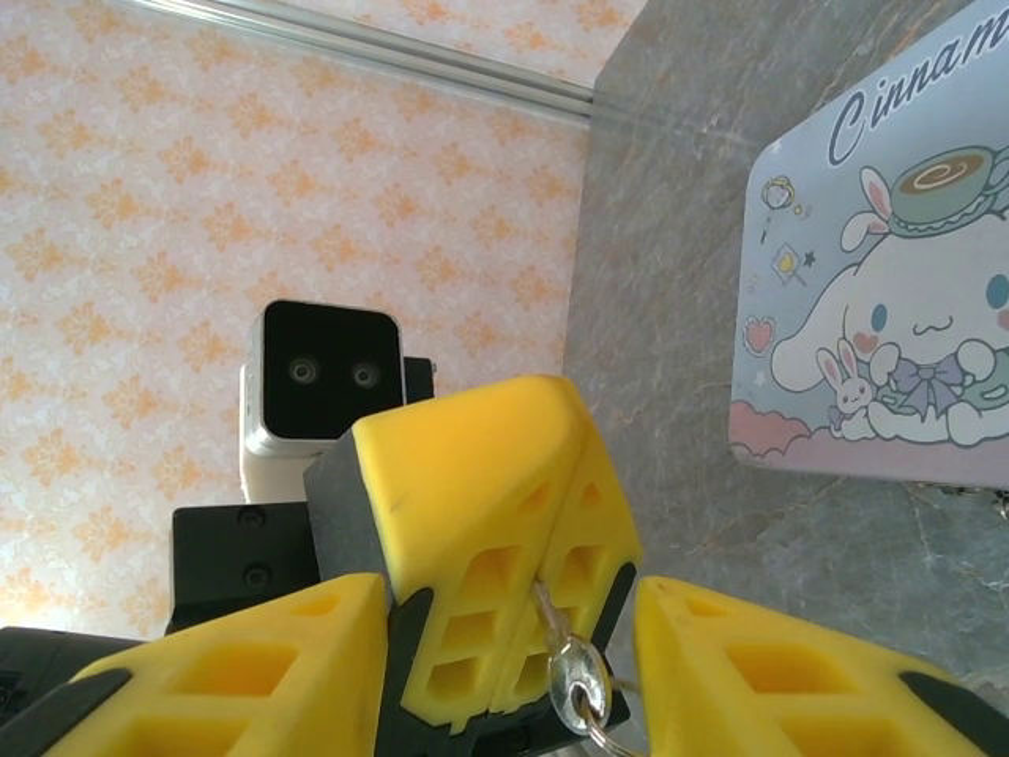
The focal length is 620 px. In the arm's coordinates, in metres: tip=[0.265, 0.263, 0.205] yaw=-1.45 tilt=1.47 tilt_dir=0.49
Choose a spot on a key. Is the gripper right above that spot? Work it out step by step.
Key: at (576, 669)
Going straight down, the gripper lands at: (513, 605)
Gap right in the image ≈ -0.008 m (as if seen from straight overhead; perspective puts the point's pixel right of the landing spot)
Gap up in the image ≈ -0.006 m
Image right, in the arm's axes = (cos(yaw), sin(yaw)) = (cos(-1.45), sin(-1.45)) = (0.121, -0.993)
Image up, in the arm's axes = (-sin(yaw), cos(yaw)) = (0.993, 0.121)
Move = gap right × image right + gap up × image up = -0.008 × (0.121, -0.993) + (-0.006) × (0.993, 0.121) = (-0.007, 0.007) m
Target = tip + move = (0.265, 0.263) + (-0.007, 0.007) = (0.258, 0.270) m
Distance to move = √((-0.007)² + 0.007²) = 0.010 m
Lined up (within 0.02 m)? 0.010 < 0.02, so yes
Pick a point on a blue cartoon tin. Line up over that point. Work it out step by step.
Blue cartoon tin: at (871, 369)
Going straight down, the gripper lands at: (513, 605)
Gap right in the image ≈ -0.010 m (as if seen from straight overhead; perspective puts the point's pixel right of the landing spot)
Gap up in the image ≈ 0.085 m
Image right, in the arm's axes = (cos(yaw), sin(yaw)) = (cos(-1.45), sin(-1.45)) = (0.121, -0.993)
Image up, in the arm's axes = (-sin(yaw), cos(yaw)) = (0.993, 0.121)
Move = gap right × image right + gap up × image up = -0.010 × (0.121, -0.993) + 0.085 × (0.993, 0.121) = (0.083, 0.020) m
Target = tip + move = (0.265, 0.263) + (0.083, 0.020) = (0.348, 0.283) m
Distance to move = √(0.083² + 0.020²) = 0.085 m
Already lined up (within 0.02 m)? 0.085 ≥ 0.02, so no
